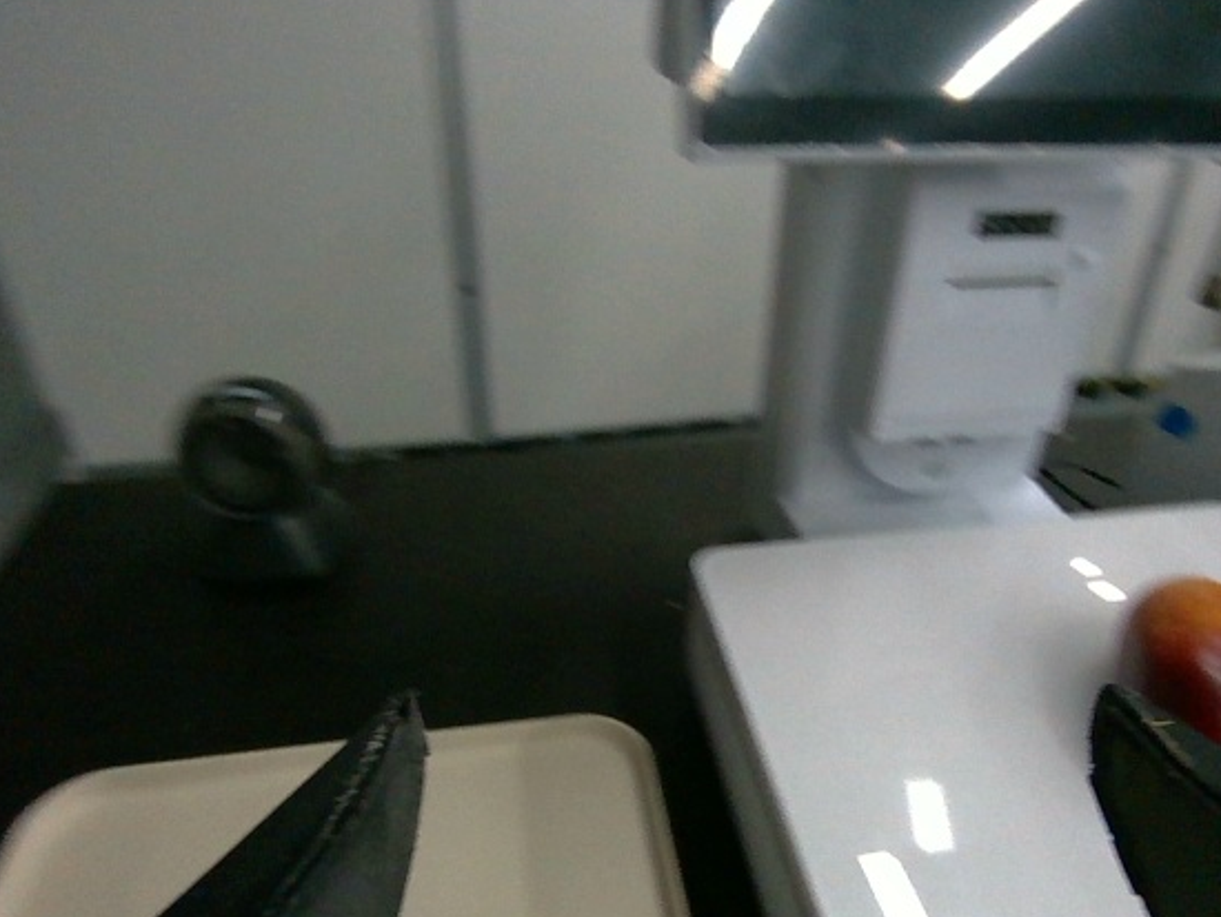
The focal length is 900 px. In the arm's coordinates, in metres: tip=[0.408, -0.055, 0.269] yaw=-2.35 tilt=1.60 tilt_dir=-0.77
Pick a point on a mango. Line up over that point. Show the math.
Mango: at (1208, 667)
Going straight down, the gripper lands: below the image
Error right in the image ≈ 0.208 m
Error up in the image ≈ 0.202 m
Image right, in the arm's axes = (cos(yaw), sin(yaw)) = (cos(-2.35), sin(-2.35)) = (-0.703, -0.711)
Image up, in the arm's axes = (-sin(yaw), cos(yaw)) = (0.711, -0.703)
Move = error right * image right + error up * image up = 0.208 * (-0.703, -0.711) + 0.202 * (0.711, -0.703) = (-0.003, -0.290) m
Goal = tip + move = (0.408, -0.055) + (-0.003, -0.290) = (0.405, -0.345) m
Distance to move = sqrt((-0.003)^2 + (-0.290)^2) = 0.290 m
Lined up before moving (within 0.02 m)? 0.290 >= 0.02, so no
